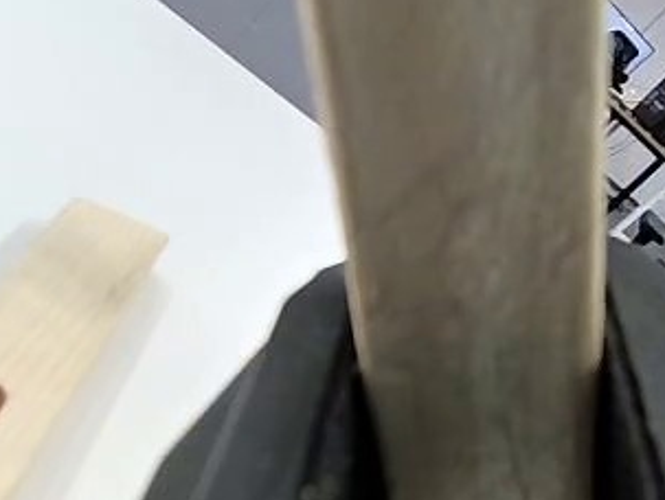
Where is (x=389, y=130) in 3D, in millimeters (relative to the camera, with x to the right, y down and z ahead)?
(5, -10, 57)

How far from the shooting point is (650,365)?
0.06 m

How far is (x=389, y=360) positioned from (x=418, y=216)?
0.58 inches

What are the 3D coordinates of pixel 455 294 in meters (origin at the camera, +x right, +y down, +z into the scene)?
(0.011, 0.004, 0.059)

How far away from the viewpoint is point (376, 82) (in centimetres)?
5.7

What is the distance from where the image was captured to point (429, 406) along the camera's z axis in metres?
0.06

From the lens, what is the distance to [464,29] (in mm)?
55

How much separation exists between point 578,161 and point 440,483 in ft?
0.12

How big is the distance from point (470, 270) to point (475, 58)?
19 mm

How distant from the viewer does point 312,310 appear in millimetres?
74

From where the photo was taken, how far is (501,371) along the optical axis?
0.06 meters

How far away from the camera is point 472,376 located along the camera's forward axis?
61mm

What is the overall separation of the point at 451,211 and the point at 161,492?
35 millimetres

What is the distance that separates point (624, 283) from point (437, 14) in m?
0.04

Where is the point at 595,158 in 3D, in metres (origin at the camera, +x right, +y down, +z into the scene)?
(0.023, -0.008, 0.056)

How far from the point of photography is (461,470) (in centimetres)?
6.5

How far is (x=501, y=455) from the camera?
0.207 feet
